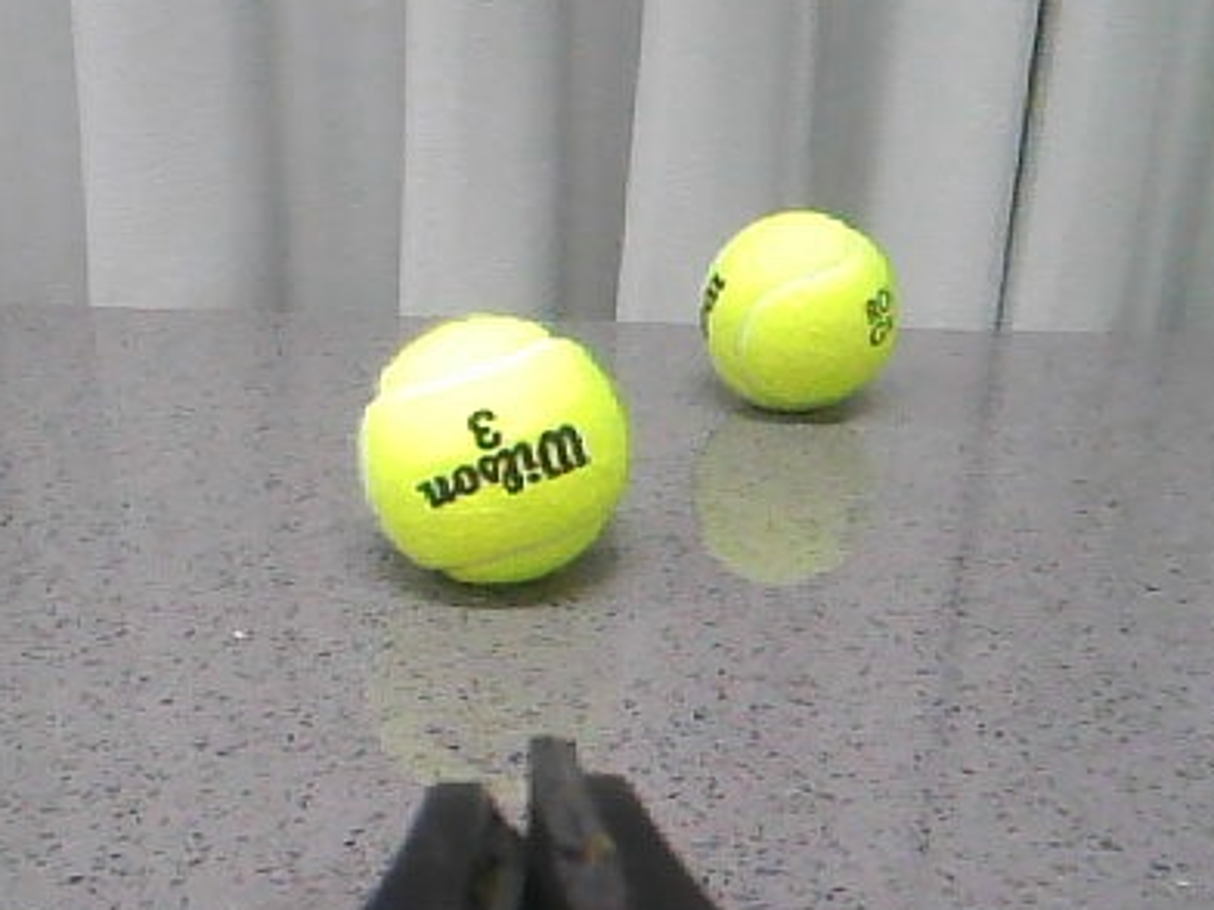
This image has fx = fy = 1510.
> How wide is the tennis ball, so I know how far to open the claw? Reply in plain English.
7.0 centimeters wide.
